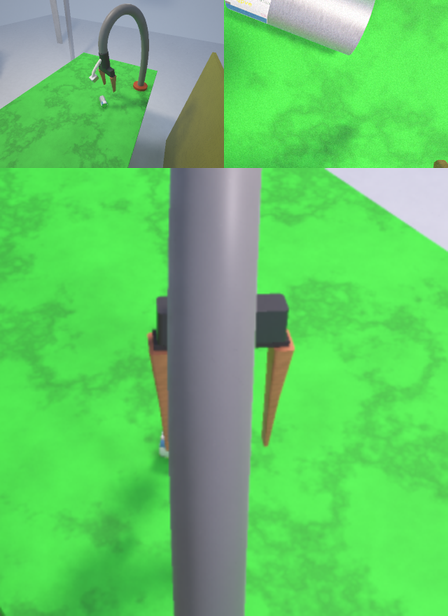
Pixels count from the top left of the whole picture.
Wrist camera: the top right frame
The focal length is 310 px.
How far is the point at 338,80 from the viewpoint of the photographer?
0.182 m

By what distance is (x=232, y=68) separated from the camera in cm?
18.1

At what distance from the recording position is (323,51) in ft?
0.570

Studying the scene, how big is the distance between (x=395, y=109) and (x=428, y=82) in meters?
0.026

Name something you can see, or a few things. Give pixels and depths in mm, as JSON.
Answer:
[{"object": "battery", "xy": [307, 7], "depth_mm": 129}]

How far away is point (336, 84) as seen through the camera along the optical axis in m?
0.184

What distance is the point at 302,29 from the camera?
0.136 metres

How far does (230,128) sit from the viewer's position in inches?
7.96

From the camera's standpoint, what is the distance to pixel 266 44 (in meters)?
0.173

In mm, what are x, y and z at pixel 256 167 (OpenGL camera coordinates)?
(-58, -61, -219)

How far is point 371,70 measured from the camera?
17.8 cm

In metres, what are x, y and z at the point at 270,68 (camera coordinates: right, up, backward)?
(-0.039, 0.009, -0.180)
